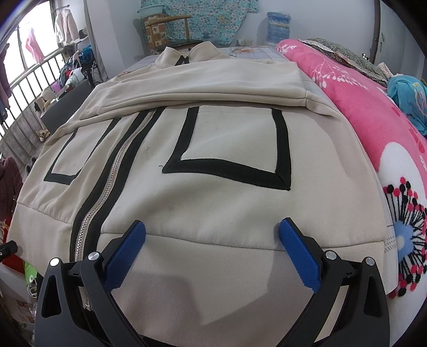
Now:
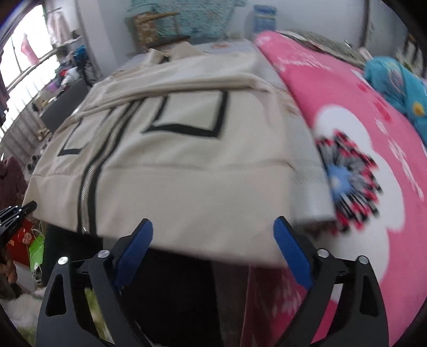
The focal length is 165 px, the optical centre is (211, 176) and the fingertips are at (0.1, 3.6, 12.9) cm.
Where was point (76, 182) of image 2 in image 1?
[65, 236]
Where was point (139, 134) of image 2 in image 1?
[158, 170]
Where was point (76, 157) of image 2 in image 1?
[65, 190]
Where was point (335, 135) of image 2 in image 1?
[401, 183]
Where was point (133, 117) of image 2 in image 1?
[146, 135]
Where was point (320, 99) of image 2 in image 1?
[379, 131]
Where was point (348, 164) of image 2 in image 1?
[414, 222]
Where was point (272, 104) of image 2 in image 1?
[344, 138]
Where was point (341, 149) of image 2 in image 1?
[407, 202]
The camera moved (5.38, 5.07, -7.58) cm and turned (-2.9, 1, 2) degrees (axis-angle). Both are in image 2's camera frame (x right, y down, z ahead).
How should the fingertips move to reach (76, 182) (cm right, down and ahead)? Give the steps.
Match in image 1: (65, 236)
Lens distortion: too large to triangulate
Estimated depth ≈ 18.3 cm
Right of the camera ≈ -19.9 cm
Down from the camera ≈ 0.9 cm
Offset = (right, down, depth) − fingertips = (-19.9, 0.9, 18.3) − (0.1, 3.6, 12.9) = (-20.0, -2.7, 5.4) cm
Is that point where the fingertips would close? no
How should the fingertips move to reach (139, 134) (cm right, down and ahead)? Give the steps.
Match in image 1: (158, 170)
Lens distortion: too large to triangulate
Estimated depth ≈ 21.8 cm
Right of the camera ≈ -10.5 cm
Down from the camera ≈ -6.2 cm
Offset = (right, down, depth) − fingertips = (-10.5, -6.2, 21.8) − (0.1, 3.6, 12.9) = (-10.6, -9.8, 8.9) cm
Is that point where the fingertips would close? no
